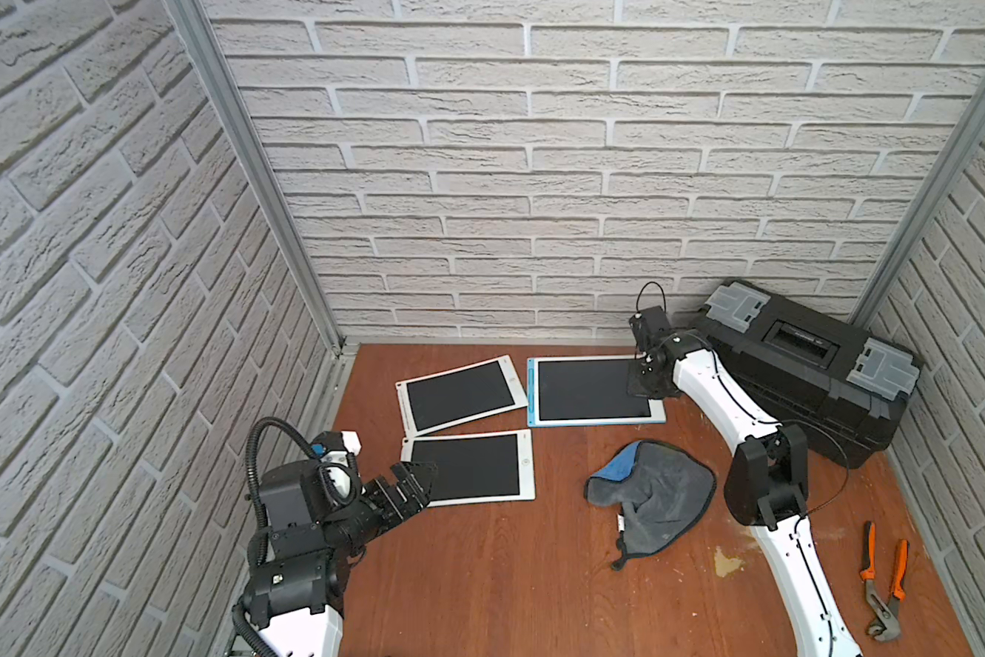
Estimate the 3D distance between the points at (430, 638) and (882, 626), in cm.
70.3
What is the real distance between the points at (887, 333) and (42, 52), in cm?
136.1
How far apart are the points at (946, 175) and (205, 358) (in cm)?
125.0
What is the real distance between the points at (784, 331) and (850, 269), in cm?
26.4
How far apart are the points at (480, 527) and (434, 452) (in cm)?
19.1
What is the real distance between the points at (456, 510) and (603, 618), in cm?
31.8
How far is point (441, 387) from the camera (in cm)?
114.1
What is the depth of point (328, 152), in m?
0.932
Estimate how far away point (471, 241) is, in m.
1.077
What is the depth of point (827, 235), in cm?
106.6
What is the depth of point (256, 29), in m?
0.784
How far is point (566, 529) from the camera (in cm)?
94.8
